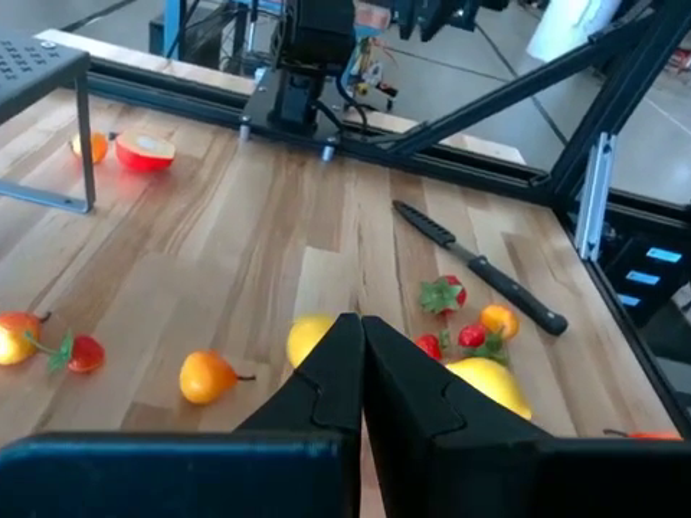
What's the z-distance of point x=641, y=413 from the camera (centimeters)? Depth: 38.6 cm.
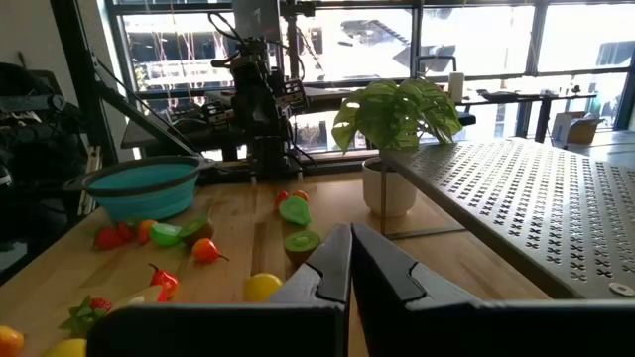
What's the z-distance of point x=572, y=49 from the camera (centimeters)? Depth: 396.7 cm.
